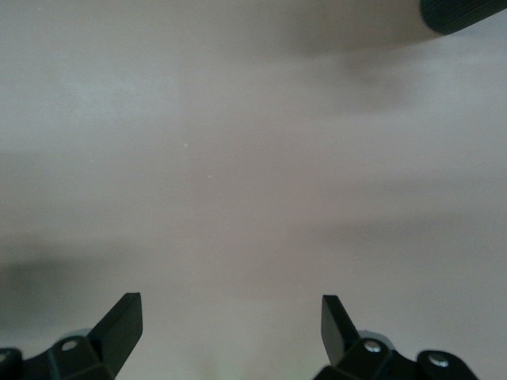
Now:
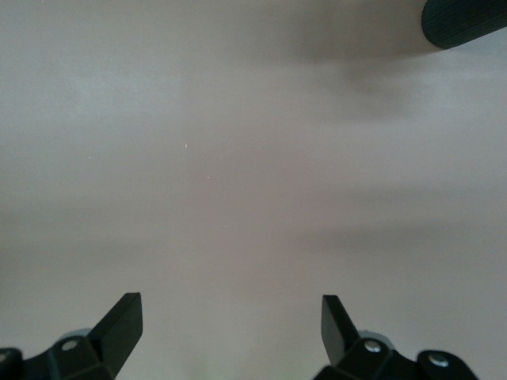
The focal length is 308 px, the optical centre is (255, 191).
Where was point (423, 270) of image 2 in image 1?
[431, 261]
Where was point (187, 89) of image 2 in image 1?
[185, 89]
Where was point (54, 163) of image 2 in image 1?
[57, 168]
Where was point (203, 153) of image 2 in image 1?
[203, 152]
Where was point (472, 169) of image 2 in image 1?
[478, 156]
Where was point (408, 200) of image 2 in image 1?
[413, 191]
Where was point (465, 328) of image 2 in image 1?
[477, 320]
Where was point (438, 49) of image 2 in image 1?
[439, 35]
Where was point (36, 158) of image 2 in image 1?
[40, 164]
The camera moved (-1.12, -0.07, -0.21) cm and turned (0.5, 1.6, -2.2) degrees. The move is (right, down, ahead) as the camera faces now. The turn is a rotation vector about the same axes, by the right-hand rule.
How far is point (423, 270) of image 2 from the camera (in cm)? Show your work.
Same point in image 1: (431, 261)
Lens distortion: small
With the camera's turn undone = (431, 261) rotated by (-0.5, -1.6, 2.2) degrees = (417, 269)
Parallax in x = 417 - 423 = -6 px, too small to triangulate
Estimated depth: about 58.7 cm
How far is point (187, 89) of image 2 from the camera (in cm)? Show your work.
Same point in image 1: (185, 89)
Lens distortion: small
With the camera's turn undone = (185, 89) rotated by (-0.5, -1.6, 2.2) degrees = (180, 89)
Parallax in x = 180 - 187 = -7 px, too small to triangulate
Estimated depth: about 51.9 cm
